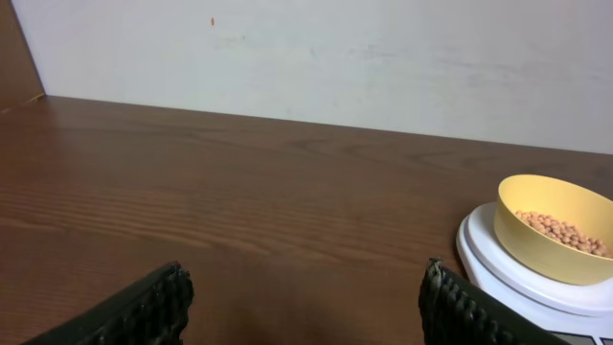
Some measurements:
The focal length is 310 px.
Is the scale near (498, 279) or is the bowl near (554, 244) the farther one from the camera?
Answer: My answer is the scale.
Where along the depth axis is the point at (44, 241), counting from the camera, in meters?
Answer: Roughly 0.305 meters from the viewpoint.
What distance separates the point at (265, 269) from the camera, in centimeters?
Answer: It's roughly 30.1 centimeters from the lens.
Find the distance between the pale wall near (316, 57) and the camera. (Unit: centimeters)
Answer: About 55.2 centimeters.
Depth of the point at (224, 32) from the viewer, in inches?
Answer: Depth: 21.2 inches.
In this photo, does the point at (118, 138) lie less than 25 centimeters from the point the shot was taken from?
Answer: No
